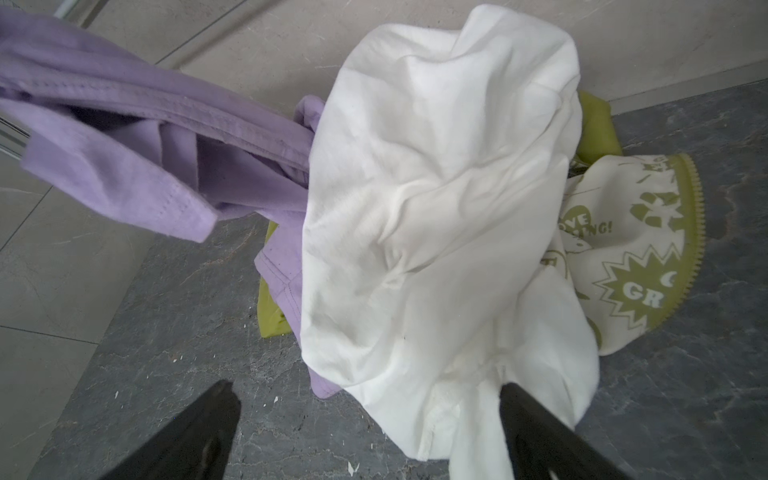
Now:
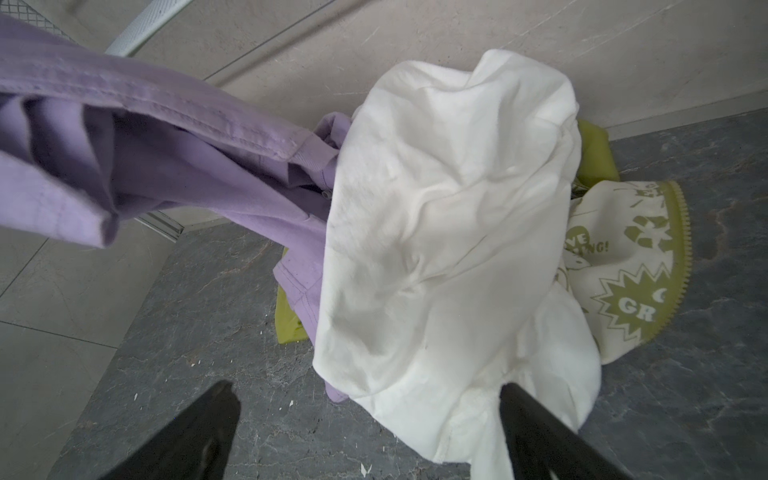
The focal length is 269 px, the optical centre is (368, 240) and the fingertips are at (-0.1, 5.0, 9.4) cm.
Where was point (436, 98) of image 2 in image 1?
[418, 70]
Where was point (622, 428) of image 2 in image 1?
[623, 421]
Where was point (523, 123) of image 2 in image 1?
[515, 95]
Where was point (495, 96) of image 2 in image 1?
[483, 69]
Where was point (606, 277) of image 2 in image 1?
[610, 260]
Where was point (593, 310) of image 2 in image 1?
[594, 296]
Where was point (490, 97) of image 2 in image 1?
[477, 71]
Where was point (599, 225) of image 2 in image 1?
[602, 204]
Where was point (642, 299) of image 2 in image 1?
[649, 283]
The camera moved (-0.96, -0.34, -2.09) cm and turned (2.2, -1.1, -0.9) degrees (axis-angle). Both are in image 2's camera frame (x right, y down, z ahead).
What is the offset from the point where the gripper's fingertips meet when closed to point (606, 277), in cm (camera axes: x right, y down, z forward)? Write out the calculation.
Same point in image 1: (610, 260)
Lens distortion: small
Corrected for the turn = (610, 260) rotated by (-2.2, 1.1, 0.9) degrees = (620, 275)
Shift in x = 620 - 606 = 14 px
Pixels from centre = 620 - 368 = 252 px
Depth = (focal length × move right - pixels from centre × move ahead) / shift = (269 × (-0.96) - 252 × (-2.09)) / 14 = (-258.24 - (-526.68)) / 14 = 268.44 / 14 = 19.2 cm
Right of the camera ≈ 17.1 cm
Down from the camera ≈ 2.5 cm
Offset = (right, down, depth) - fingertips = (17.1, 2.5, 19.2) - (-0.1, 5.0, 9.4) = (17.2, -2.5, 9.8) cm
Is that point where the fingertips would close? no
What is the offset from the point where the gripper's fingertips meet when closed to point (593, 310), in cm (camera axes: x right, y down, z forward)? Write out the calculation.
Same point in image 1: (594, 296)
Lens distortion: small, but non-square pixels can throw off triangulation
Estimated depth ≈ 19.7 cm
Right of the camera ≈ 16.5 cm
Down from the camera ≈ 4.8 cm
Offset = (right, down, depth) - fingertips = (16.5, 4.8, 19.7) - (-0.1, 5.0, 9.4) = (16.6, -0.2, 10.3) cm
Is that point where the fingertips would close? no
